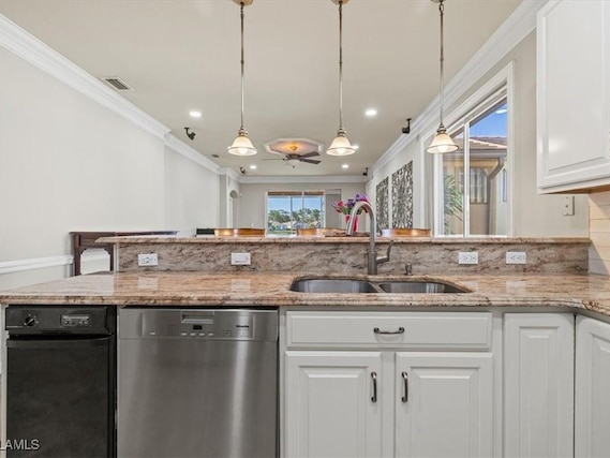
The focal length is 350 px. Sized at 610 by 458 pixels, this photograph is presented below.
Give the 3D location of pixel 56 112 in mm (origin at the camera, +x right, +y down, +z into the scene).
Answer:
(-2341, -1101, 3305)

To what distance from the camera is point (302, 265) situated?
202 centimetres

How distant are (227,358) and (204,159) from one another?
6774 mm

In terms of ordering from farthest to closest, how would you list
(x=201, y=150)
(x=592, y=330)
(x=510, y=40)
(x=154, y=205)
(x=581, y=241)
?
(x=201, y=150) > (x=154, y=205) > (x=510, y=40) > (x=581, y=241) > (x=592, y=330)

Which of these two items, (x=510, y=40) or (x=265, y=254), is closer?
(x=265, y=254)

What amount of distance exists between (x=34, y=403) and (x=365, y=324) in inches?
50.7

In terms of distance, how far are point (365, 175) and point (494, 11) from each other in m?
7.48

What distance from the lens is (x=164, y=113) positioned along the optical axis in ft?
15.4

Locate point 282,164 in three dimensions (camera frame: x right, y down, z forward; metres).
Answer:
(-0.54, -1.54, 8.37)

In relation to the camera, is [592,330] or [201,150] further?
[201,150]

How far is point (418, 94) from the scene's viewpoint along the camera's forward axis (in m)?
4.02

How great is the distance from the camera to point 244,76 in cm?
356

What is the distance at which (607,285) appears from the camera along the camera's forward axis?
153cm

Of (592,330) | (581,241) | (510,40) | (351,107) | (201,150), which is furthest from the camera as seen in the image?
(201,150)

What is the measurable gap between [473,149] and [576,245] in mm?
1925

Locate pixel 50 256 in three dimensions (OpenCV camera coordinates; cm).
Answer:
(-233, 26, 322)

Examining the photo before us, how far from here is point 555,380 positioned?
50.8 inches

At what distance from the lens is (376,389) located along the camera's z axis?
1.31 m

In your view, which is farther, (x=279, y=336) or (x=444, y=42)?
(x=444, y=42)

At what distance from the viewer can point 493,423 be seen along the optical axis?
51.3 inches

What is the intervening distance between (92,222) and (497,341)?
3975mm

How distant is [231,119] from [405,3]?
10.1 ft

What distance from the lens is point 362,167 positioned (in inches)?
350
